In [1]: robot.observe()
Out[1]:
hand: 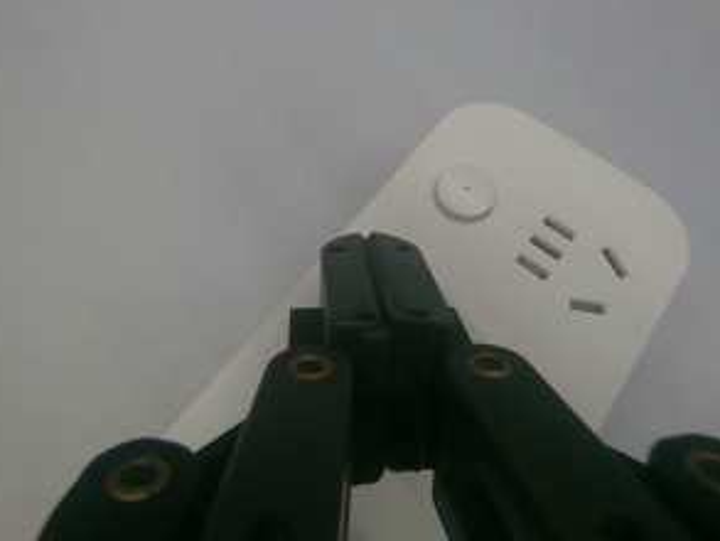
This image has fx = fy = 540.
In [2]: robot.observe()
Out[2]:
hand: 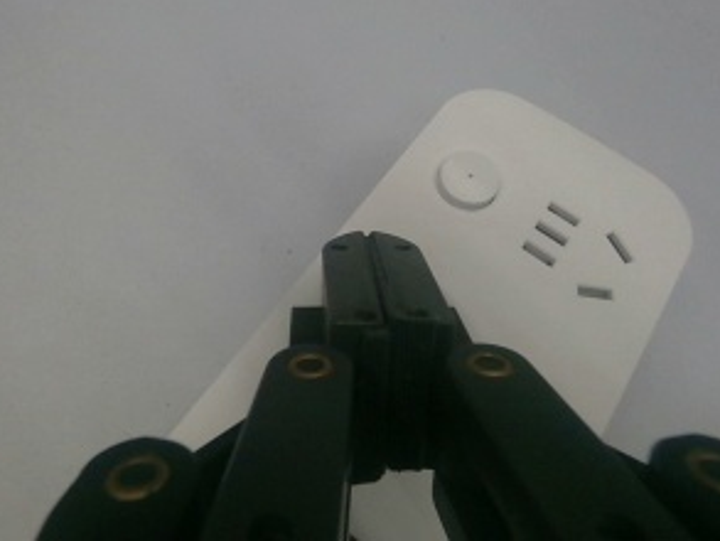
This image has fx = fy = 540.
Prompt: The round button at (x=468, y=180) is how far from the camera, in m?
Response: 0.125 m

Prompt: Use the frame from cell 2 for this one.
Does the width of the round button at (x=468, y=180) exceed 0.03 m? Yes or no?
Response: No

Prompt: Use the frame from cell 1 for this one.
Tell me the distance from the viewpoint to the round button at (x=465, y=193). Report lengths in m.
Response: 0.127 m

